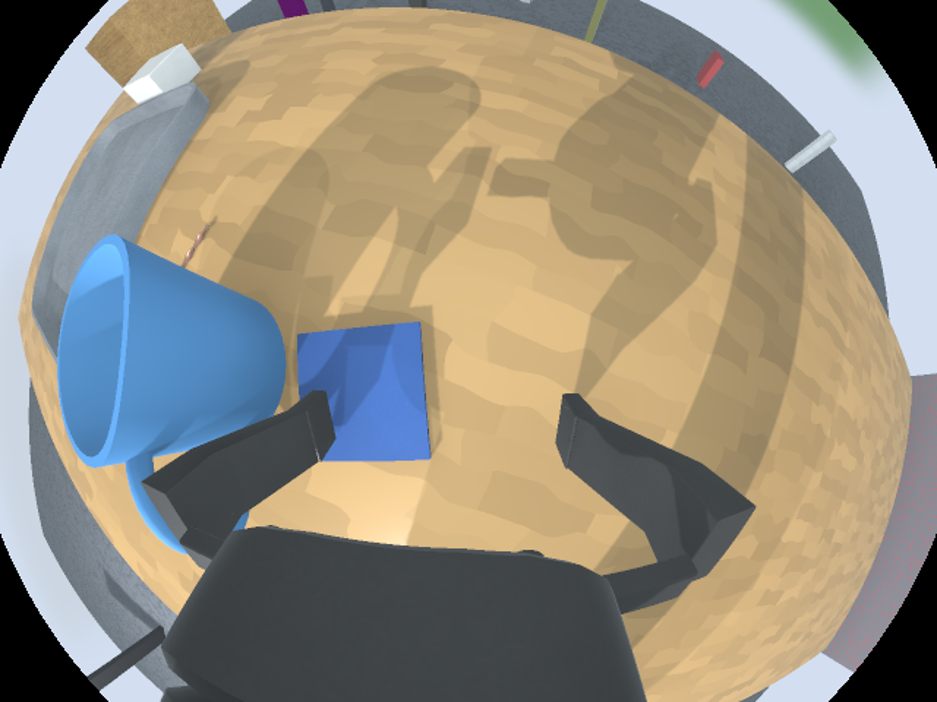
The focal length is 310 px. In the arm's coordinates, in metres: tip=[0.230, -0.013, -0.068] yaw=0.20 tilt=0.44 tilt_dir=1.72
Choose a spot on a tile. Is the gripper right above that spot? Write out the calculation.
Tile: at (369, 389)
Where the gripper would land: (443, 416)
Error right in the picture ≈ -0.028 m
Error up in the picture ≈ 0.010 m
Picture right, in the arm's axes = (cos(yaw), sin(yaw)) = (cos(0.20), sin(0.20)) = (0.980, 0.199)
Picture up, in the arm's axes = (-sin(yaw), cos(yaw)) = (-0.199, 0.980)
Move = error right · picture right + error up · picture up = -0.028 · (0.980, 0.199) + 0.010 · (-0.199, 0.980) = (-0.029, 0.004) m
Target = tip + move = (0.230, -0.013) + (-0.029, 0.004) = (0.201, -0.009) m
Distance to move = √((-0.029)² + 0.004²) = 0.029 m
Lined up (within 0.02 m)? 0.029 ≥ 0.02, so no
